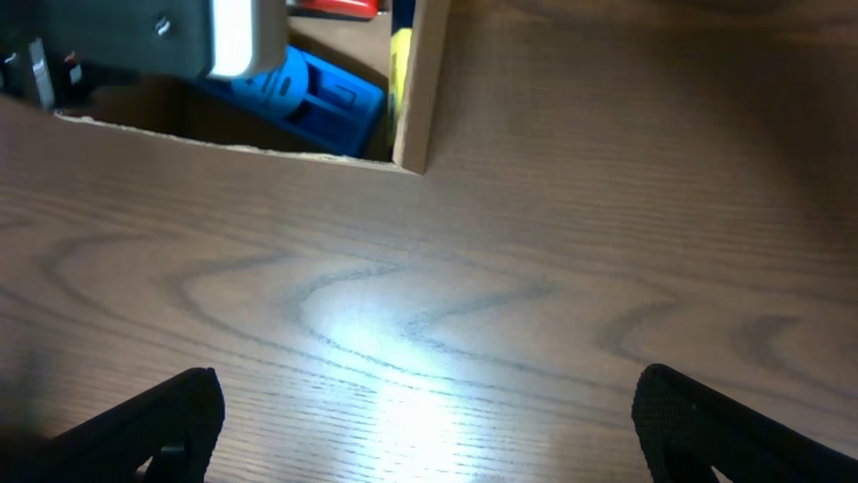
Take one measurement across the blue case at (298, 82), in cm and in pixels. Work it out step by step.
True size ≈ 5.1 cm
Opposite edges: (278, 124), (312, 56)
Size in pixels = sqrt((312 - 278)^2 + (124 - 56)^2) = 76 px
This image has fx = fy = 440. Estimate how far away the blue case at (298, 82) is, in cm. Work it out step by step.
Depth = focal length * true size / size in pixels = 440 * 5.1 / 76 = 29.5 cm
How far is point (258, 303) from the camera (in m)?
0.34
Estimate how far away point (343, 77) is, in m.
0.29
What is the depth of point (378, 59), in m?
0.30
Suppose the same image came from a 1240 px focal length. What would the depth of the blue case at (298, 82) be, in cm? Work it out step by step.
Depth = focal length * true size / size in pixels = 1240 * 5.1 / 76 = 83.2 cm
